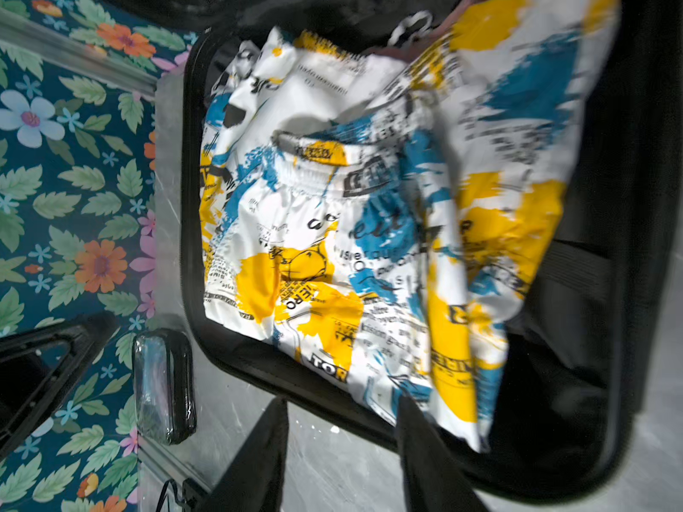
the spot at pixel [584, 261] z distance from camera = 6.4 in
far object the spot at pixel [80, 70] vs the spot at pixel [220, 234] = the spot at pixel [80, 70]
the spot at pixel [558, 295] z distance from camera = 6.8 in
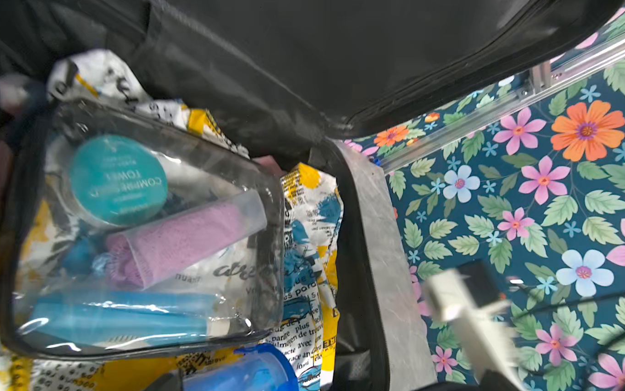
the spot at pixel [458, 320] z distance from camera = 7.9 in
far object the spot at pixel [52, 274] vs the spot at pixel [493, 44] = the spot at pixel [493, 44]
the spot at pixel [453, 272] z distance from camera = 8.2 in
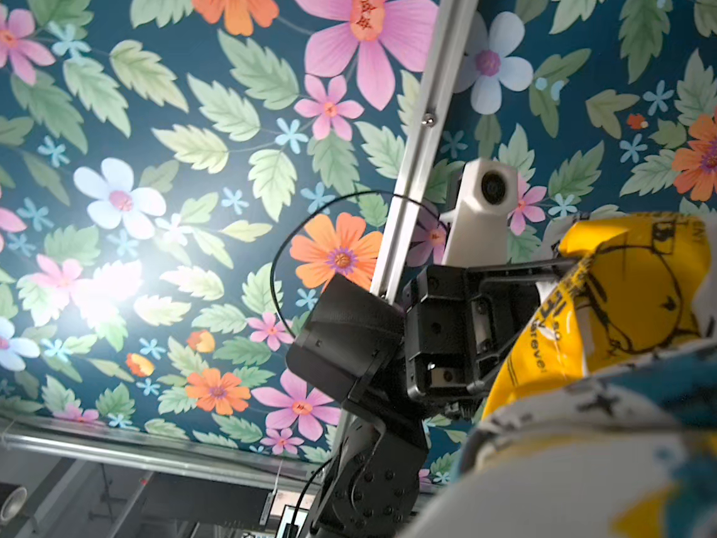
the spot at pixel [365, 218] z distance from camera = 19.9 in
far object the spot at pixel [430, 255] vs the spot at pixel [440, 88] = the spot at pixel [430, 255]
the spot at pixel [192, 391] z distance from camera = 27.7 in
